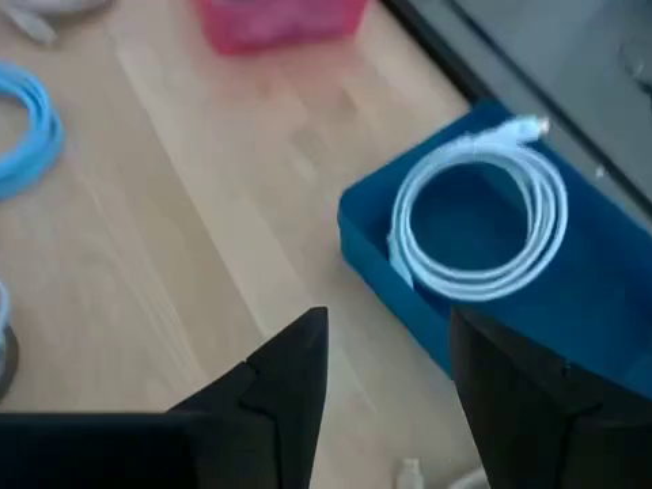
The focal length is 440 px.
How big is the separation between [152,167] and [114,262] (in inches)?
3.66

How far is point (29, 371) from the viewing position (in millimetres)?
310

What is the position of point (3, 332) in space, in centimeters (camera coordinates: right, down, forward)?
(-21.3, 5.8, 29.8)

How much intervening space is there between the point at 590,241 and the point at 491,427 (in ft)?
1.22

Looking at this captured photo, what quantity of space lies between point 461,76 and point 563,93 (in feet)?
5.28

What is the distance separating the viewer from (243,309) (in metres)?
0.34

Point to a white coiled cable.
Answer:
[478, 224]

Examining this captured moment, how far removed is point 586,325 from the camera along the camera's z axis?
36.4cm

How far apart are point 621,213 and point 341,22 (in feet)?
1.13

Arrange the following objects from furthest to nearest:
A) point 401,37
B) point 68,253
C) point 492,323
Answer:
point 401,37
point 68,253
point 492,323

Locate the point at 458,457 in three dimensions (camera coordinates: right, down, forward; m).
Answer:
(0.095, 0.152, 0.310)

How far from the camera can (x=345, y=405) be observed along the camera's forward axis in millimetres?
319

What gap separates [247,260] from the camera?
363 mm

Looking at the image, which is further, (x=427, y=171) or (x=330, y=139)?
(x=330, y=139)

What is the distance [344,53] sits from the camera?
1.584 ft

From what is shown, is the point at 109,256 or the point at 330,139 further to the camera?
the point at 330,139

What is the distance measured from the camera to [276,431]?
0.06 m

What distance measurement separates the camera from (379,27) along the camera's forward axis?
0.51 meters
